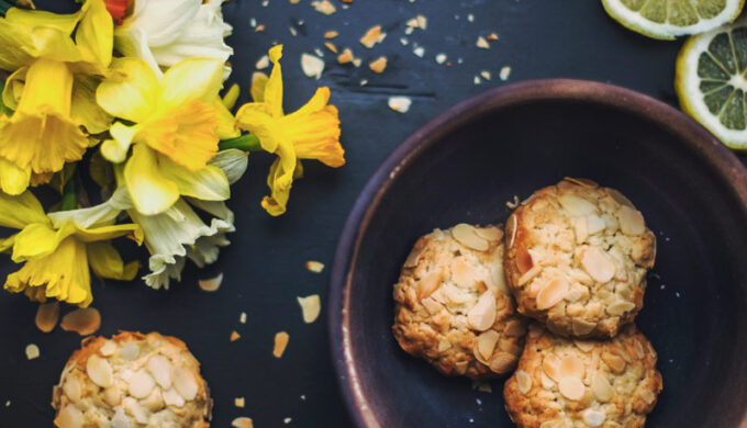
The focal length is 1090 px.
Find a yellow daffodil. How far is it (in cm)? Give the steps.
Location: (289, 133)
Endpoints: (274, 47), (285, 210)
Apparent size = √((285 − 274)² + (210 − 47)²) = 163 px
Physical size ≈ 6.7 cm
Distance from the camera = focal length × physical size / apparent size = 1090 × 6.7 / 163 = 44.8 cm
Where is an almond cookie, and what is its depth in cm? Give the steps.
Location: (578, 258)
Endpoints: (554, 186), (604, 337)
Apparent size = √((604 − 554)² + (337 − 186)²) = 159 px
Physical size ≈ 6.4 cm
Distance from the camera = focal length × physical size / apparent size = 1090 × 6.4 / 159 = 43.9 cm
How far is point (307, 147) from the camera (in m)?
0.453
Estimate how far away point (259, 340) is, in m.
0.484
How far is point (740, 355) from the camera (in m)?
0.442
